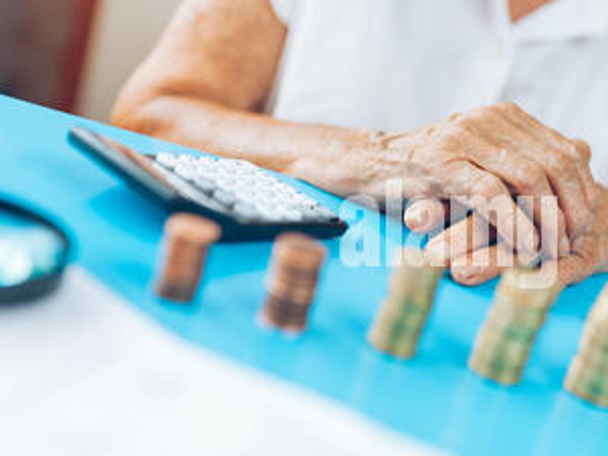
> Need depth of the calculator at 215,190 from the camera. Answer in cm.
62 cm
